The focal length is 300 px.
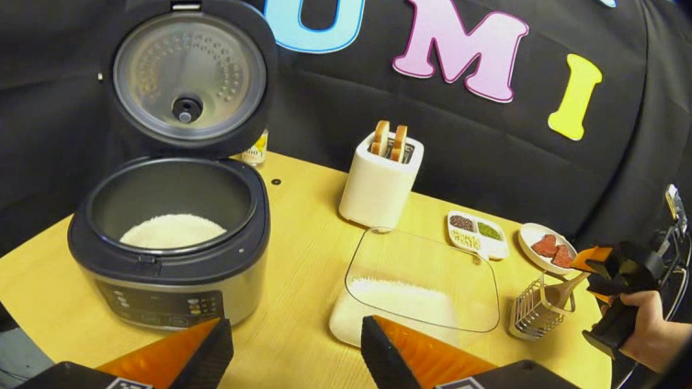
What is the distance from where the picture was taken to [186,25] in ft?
0.795

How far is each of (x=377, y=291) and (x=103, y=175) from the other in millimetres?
1013

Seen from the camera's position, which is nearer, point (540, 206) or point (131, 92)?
point (131, 92)

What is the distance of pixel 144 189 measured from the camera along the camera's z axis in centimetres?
33.3

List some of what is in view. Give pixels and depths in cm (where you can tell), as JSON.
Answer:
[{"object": "white toaster", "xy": [380, 176], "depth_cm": 52.1}, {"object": "wire chopstick holder", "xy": [537, 308]}, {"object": "rice cooker", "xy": [171, 249], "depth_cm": 22.3}]

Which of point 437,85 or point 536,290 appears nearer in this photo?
point 536,290

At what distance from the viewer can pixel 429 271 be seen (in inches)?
20.03

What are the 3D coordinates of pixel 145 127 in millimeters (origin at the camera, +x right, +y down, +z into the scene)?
(-273, -107, 326)

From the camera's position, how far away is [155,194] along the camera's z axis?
13.81 inches

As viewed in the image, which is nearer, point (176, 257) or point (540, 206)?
point (176, 257)

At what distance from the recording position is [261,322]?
1.103 feet

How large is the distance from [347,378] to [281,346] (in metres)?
0.095

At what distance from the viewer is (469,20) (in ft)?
1.981

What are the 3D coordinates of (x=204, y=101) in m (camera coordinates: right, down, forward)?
(-0.183, -0.141, 0.337)

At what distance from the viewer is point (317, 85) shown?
76.0cm

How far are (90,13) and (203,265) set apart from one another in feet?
3.200

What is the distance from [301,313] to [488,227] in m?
0.522

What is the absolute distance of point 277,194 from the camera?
62.4 centimetres
